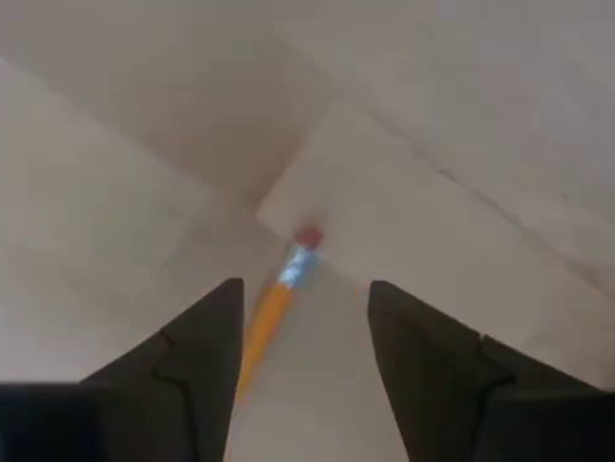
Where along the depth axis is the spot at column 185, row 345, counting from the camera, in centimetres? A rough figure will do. 6 centimetres
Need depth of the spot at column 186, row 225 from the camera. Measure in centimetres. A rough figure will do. 13 centimetres
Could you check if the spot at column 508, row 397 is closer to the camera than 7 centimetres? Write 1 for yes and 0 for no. 1
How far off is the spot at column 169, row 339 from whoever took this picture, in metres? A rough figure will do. 0.07 metres
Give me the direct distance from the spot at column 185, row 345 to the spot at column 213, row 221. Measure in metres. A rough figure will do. 0.07 metres
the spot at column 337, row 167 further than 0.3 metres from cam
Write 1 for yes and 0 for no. 0
